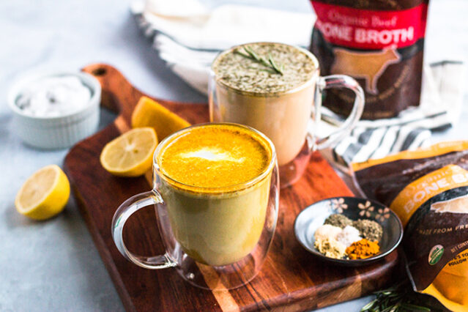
The real width of the creamy beige latte @ (216, 190) is roughly 8 centimetres.
The longest measurement of the small speckled dish @ (353, 214) is around 9 centimetres.
Measured end to end, the rosemary sprig @ (261, 59) is approximately 4 centimetres.
The width across the white ceramic ramekin works out to 8 centimetres.
